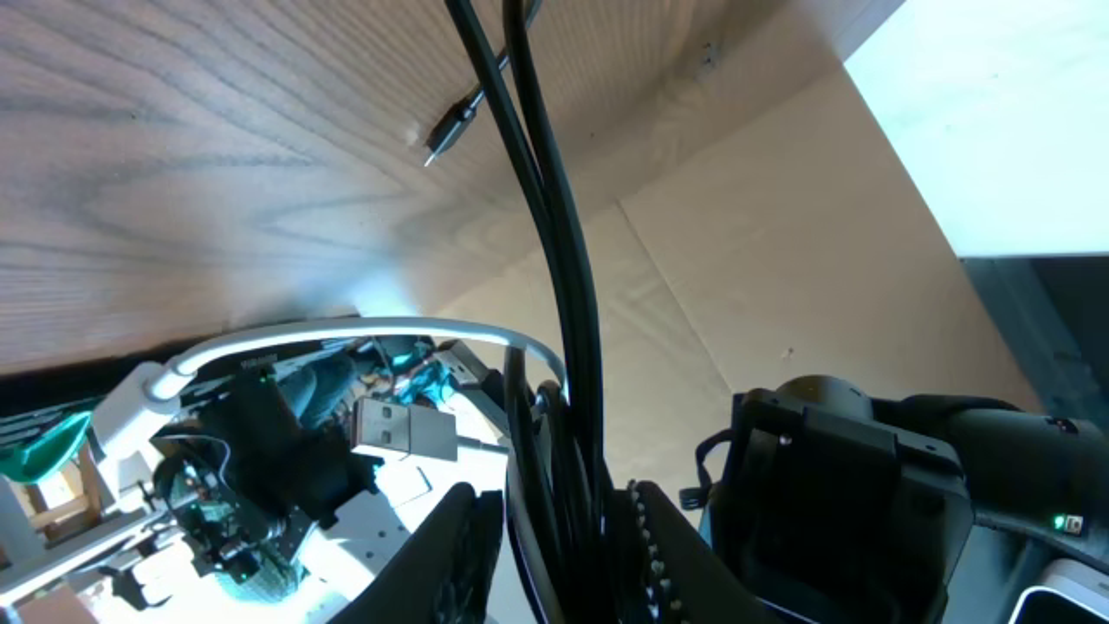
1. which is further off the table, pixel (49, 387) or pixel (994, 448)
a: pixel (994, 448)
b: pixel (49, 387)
a
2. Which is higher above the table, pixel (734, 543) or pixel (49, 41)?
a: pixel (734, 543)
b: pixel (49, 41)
a
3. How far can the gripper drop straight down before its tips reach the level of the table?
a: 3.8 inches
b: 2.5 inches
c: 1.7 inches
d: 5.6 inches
d
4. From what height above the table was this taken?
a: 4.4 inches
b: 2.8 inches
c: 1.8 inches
a
